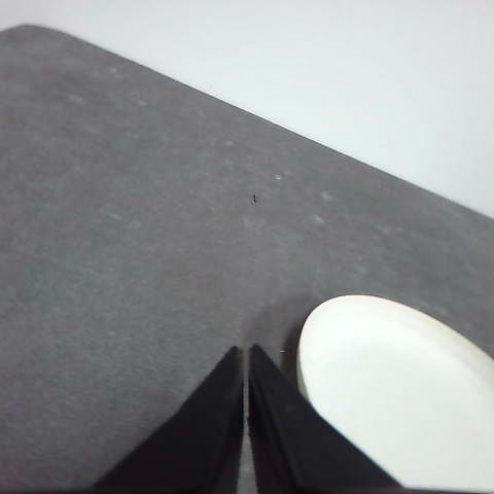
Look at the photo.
Aligning the fingers with the white plate located at (397, 381), as seen in the wrist camera, takes a vertical move of 13.5cm down.
I need to move sideways to line up with the white plate located at (397, 381), and the move is 10.7cm to the right.
The fingertips would draw level with the white plate located at (397, 381) after a forward move of 17.5cm.
